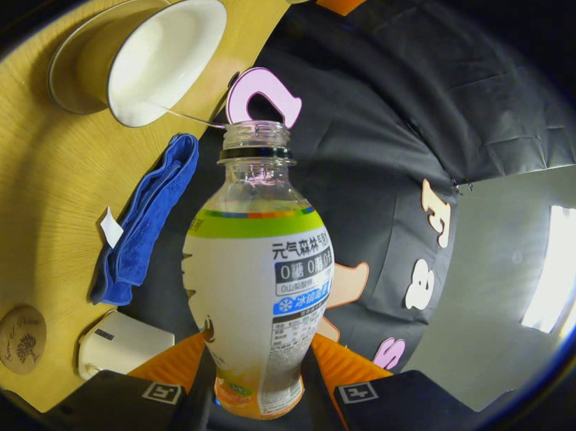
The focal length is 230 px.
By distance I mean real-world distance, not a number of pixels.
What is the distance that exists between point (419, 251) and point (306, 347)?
1118mm

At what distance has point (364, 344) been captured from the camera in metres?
0.765

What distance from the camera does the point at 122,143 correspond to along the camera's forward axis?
21.9 centimetres

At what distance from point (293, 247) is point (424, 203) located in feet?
4.053

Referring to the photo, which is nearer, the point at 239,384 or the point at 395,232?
the point at 239,384

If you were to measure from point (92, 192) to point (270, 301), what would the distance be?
0.924 ft

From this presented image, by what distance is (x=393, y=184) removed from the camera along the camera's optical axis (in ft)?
3.233

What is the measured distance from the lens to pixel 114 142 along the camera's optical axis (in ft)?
0.649

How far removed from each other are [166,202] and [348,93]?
2.913 ft

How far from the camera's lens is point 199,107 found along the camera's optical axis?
0.442 meters

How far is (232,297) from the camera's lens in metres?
0.067

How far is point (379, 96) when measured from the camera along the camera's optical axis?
867 mm

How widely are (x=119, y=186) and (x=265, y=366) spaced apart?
34.5 cm

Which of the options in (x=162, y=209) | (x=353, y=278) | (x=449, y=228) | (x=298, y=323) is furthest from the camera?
(x=449, y=228)

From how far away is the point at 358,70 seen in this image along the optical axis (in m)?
0.765

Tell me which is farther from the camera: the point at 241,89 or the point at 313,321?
the point at 241,89

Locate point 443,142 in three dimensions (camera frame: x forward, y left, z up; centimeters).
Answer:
(97.3, -87.3, 47.0)

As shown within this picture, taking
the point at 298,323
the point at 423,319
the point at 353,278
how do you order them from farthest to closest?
the point at 423,319 > the point at 353,278 > the point at 298,323

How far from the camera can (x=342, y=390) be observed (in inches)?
2.31

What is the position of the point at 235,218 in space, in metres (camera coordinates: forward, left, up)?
(0.073, 0.017, -0.001)

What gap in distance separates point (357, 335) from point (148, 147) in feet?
3.132

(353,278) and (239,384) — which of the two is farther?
(353,278)

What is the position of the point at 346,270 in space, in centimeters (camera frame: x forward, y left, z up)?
(72.9, -20.2, -21.0)
